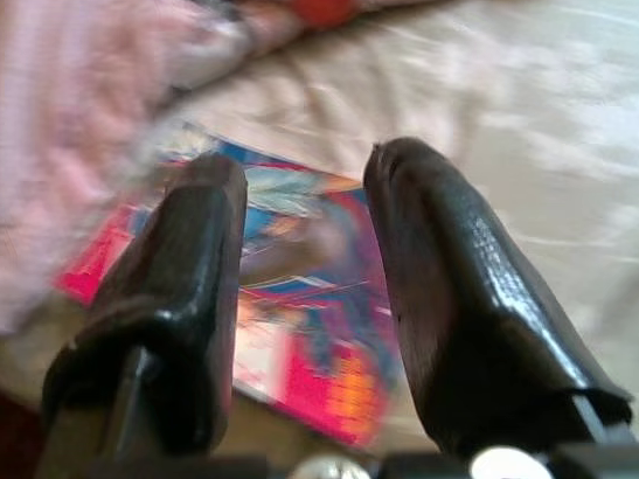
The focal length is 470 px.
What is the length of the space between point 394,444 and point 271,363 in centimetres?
7.3

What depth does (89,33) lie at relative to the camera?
1.141 feet

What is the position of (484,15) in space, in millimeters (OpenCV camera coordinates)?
(151, -206, 435)

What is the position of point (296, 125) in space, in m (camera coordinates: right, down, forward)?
(-0.019, -0.088, 0.364)

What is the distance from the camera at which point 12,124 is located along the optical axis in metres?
0.307

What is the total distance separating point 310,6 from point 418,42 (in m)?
0.100

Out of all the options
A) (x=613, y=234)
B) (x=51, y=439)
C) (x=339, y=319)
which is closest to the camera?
(x=51, y=439)

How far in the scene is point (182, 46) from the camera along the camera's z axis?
0.356 meters

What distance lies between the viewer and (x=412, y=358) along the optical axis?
0.272ft

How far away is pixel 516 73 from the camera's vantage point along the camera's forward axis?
39.2 cm

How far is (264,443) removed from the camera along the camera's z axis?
0.801 ft

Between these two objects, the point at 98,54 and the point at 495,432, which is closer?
the point at 495,432

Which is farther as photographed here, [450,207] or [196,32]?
[196,32]

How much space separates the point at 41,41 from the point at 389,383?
1.108 feet

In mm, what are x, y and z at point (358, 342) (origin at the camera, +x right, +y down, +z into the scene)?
(20, 55, 253)

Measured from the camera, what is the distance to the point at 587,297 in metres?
0.278

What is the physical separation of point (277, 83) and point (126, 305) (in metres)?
0.352

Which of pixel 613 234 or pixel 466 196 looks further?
pixel 613 234

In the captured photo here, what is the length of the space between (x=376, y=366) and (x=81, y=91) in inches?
11.03

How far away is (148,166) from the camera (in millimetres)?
333

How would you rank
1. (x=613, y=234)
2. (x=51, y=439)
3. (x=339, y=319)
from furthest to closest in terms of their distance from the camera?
(x=613, y=234) → (x=339, y=319) → (x=51, y=439)

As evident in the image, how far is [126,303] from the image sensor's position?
0.233 feet

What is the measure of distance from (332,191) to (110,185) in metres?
0.156
